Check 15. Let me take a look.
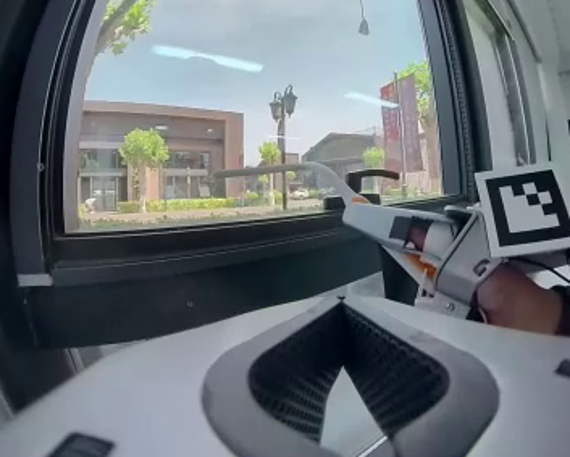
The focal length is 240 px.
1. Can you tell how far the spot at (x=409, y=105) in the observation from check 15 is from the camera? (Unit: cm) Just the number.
49.6
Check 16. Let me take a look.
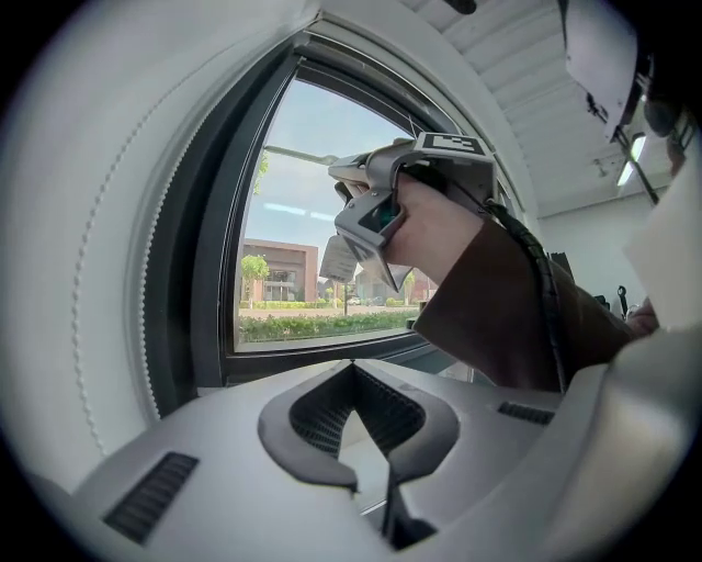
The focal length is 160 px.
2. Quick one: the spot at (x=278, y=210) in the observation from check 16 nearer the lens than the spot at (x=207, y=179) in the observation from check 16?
No
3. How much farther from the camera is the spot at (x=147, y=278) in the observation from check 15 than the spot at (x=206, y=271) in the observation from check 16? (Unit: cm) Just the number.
9.1
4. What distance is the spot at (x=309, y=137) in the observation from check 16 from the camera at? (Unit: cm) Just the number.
32.6
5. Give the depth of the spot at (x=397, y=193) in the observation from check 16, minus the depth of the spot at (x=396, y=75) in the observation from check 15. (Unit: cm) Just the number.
-34.5
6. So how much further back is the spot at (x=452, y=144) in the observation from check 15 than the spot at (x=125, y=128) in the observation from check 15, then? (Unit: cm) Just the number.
27.5
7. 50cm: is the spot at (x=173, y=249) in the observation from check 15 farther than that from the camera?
No
